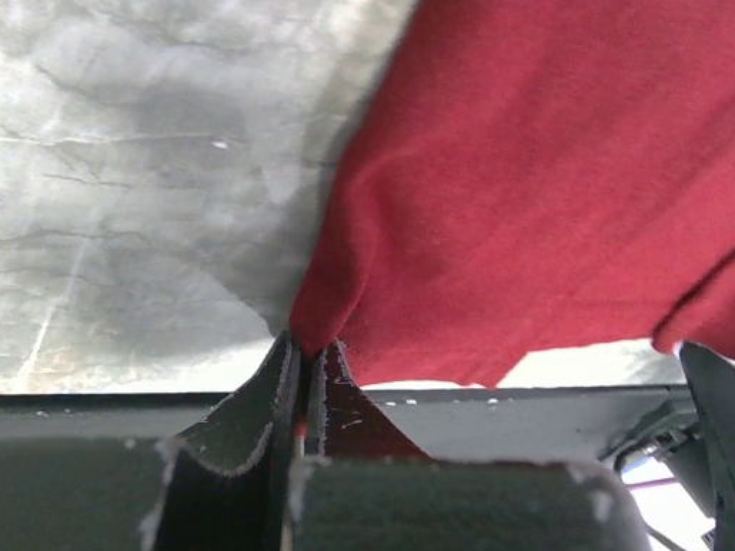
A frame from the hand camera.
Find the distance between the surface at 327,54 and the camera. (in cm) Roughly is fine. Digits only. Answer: 10
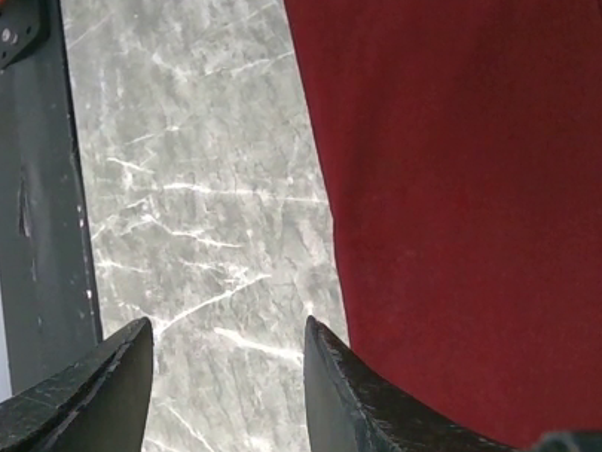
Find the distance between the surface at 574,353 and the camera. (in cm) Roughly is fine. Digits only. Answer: 22
